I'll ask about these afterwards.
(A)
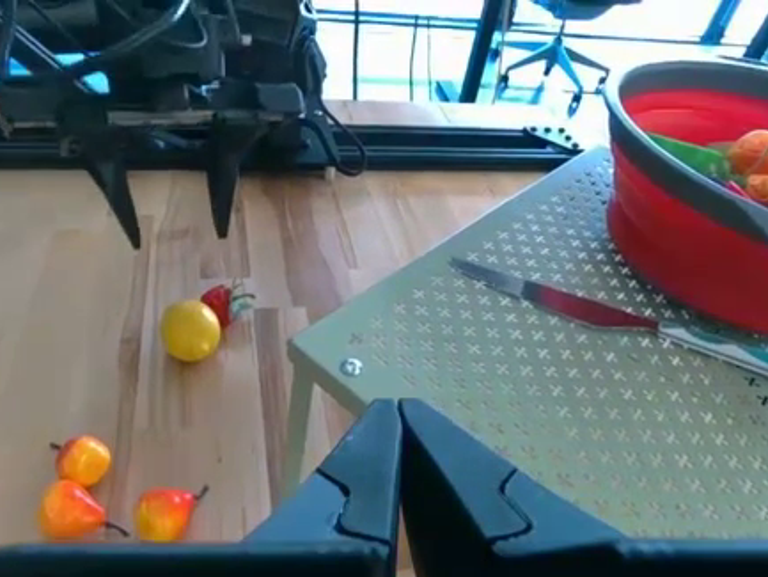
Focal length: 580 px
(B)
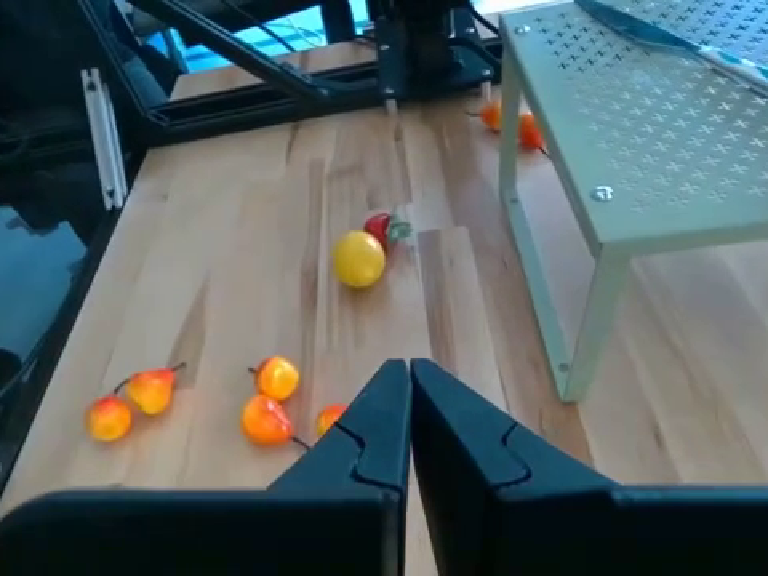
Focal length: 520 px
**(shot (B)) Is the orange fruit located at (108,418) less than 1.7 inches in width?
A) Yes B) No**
A

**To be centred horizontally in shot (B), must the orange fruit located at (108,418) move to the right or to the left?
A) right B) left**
A

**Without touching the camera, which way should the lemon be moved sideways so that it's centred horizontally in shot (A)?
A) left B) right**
B

